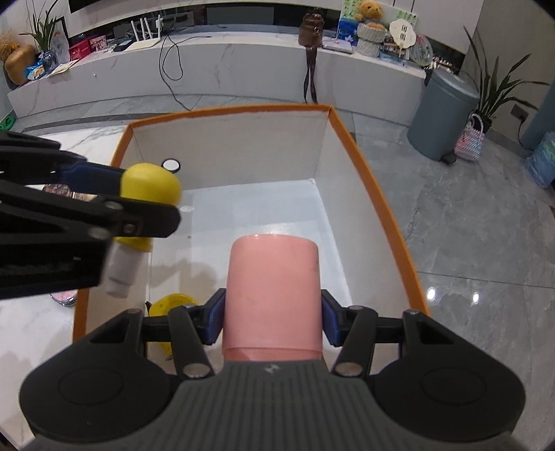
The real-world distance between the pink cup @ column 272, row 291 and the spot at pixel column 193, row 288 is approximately seventeen centimetres.
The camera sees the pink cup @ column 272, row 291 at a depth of eleven centimetres.
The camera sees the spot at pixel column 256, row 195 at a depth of thirty-two centimetres.
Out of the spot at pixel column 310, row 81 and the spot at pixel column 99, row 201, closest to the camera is the spot at pixel column 99, row 201.
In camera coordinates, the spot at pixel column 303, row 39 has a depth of ninety-three centimetres.
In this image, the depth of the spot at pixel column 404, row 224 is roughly eighty-one centimetres.
